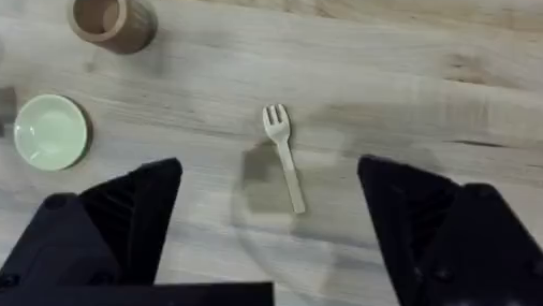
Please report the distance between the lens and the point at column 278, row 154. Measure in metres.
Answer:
About 0.402 metres from the camera.
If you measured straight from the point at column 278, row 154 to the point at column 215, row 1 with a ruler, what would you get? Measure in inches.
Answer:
It's about 6.7 inches.
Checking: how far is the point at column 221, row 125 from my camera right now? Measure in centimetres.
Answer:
Its depth is about 40.5 centimetres.
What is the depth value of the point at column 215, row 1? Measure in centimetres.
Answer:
39.8 centimetres.
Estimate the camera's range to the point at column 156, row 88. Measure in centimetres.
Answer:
40.7 centimetres or so.
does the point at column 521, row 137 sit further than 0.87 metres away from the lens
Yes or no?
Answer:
No.
